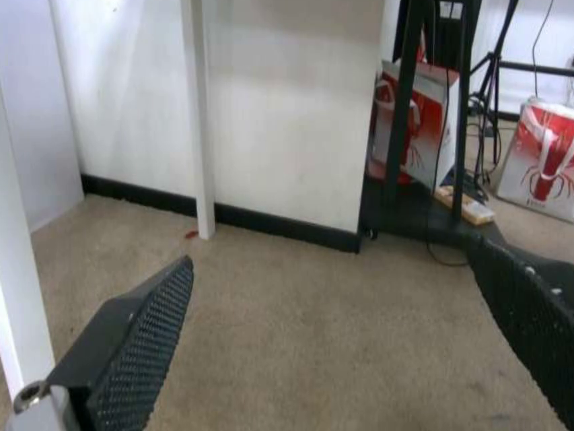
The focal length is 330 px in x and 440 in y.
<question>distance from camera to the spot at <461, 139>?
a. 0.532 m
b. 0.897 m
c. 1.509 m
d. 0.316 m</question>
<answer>b</answer>
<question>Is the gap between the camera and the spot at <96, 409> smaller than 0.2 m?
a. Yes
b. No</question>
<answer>a</answer>
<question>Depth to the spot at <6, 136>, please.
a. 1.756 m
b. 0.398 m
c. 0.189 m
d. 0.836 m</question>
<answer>b</answer>
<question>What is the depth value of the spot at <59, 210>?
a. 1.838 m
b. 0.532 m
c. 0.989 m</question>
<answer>c</answer>
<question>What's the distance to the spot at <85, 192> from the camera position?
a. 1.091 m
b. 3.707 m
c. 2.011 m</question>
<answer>a</answer>
